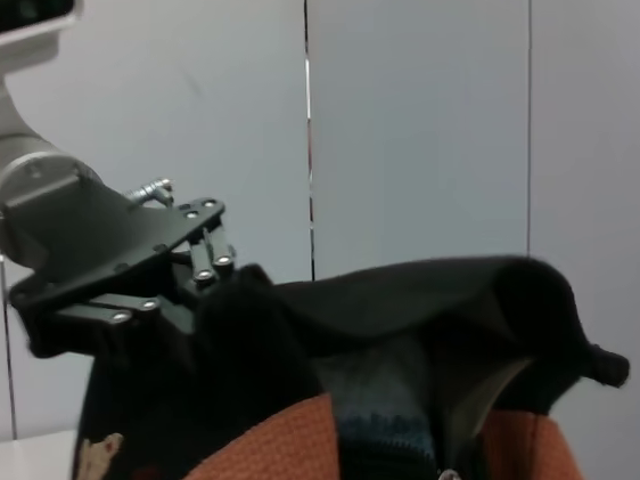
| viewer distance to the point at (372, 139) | 82.9 cm. |
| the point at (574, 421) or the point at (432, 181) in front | The point at (574, 421). |
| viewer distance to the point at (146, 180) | 86.0 cm. |
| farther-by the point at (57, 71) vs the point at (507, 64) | 15.4 cm. |
